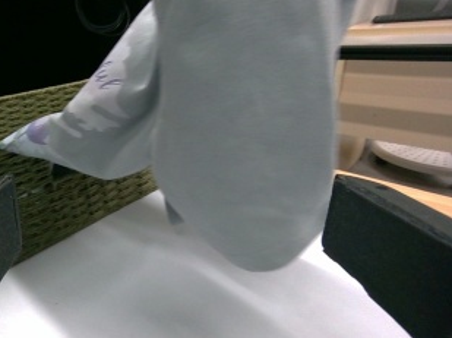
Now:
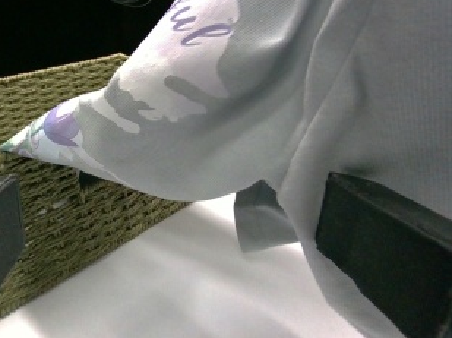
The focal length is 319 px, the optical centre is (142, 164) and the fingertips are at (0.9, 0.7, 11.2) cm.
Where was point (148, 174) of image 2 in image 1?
[88, 162]
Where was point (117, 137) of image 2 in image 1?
[69, 139]
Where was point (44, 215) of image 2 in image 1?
[25, 198]
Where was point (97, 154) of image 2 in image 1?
[58, 150]
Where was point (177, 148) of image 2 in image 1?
[103, 146]
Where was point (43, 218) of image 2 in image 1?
[24, 200]
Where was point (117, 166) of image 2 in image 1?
[70, 157]
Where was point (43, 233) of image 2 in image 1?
[24, 212]
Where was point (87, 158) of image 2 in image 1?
[52, 152]
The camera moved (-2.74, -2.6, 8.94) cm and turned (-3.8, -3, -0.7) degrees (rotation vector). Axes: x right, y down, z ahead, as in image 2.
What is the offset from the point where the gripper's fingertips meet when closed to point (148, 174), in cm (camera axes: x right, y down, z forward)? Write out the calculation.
Match in image 1: (88, 162)
Lens distortion: small
Corrected for the turn = (88, 162) rotated by (3.8, 3, 0.7) degrees = (105, 140)
Disparity in x = 105 - 148 = -43 px
Pixels from centre = 105 - 142 = -37 px
Depth = (focal length * move right - pixels from centre * move ahead) / disparity = (319 * (-2.74) - (-37) * 8.94) / (-43) = (-874.06 - (-330.78)) / (-43) = -543.28 / (-43) = 12.6 cm
Right of the camera = (x - centre x) * depth / focal length = (148 - 142) * 12.6 / 319 = 0.2 cm
Down from the camera = (y - centre y) * depth / focal length = (174 - 164) * 12.6 / 319 = 0.4 cm
From the fingertips = (right, down, depth) - fingertips = (0.2, 0.4, 12.6) - (0.9, 0.7, 11.2) = (-0.7, -0.3, 1.4) cm
Between the fingers? maybe
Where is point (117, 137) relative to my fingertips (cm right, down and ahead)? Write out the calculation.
Match in image 1: (69, 139)
Lens distortion: small
Corrected for the turn = (69, 139) rotated by (3.8, 3, 0.7) degrees = (86, 117)
Disparity in x = 86 - 117 = -31 px
Pixels from centre = 86 - 142 = -56 px
Depth = (focal length * move right - pixels from centre * move ahead) / disparity = (319 * (-2.74) - (-56) * 8.94) / (-31) = (-874.06 - (-500.64)) / (-31) = -373.42 / (-31) = 12.0 cm
Right of the camera = (x - centre x) * depth / focal length = (117 - 142) * 12.0 / 319 = -0.9 cm
Down from the camera = (y - centre y) * depth / focal length = (137 - 164) * 12.0 / 319 = -1.0 cm
From the fingertips = (right, down, depth) - fingertips = (-0.9, -1.0, 12.0) - (0.9, 0.7, 11.2) = (-1.8, -1.7, 0.8) cm
Between the fingers? maybe
